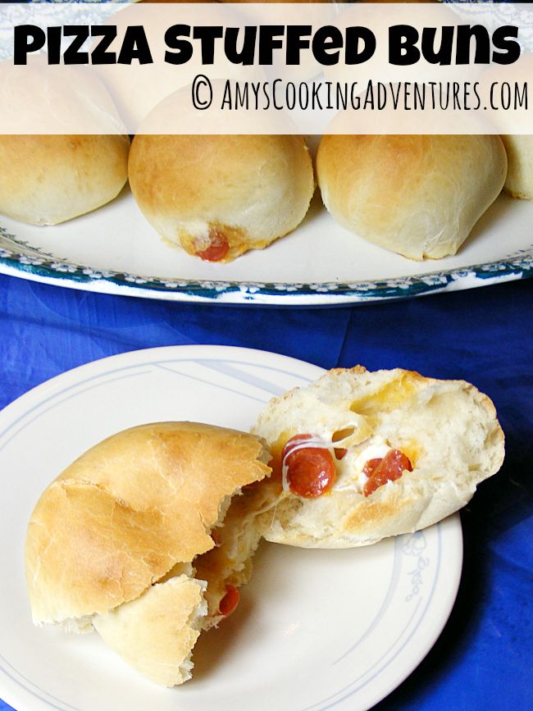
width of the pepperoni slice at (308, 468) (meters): 0.02
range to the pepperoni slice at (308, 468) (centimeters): 48
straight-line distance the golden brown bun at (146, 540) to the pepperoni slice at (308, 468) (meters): 0.07
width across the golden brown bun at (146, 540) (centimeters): 8
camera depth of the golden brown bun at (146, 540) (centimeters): 44
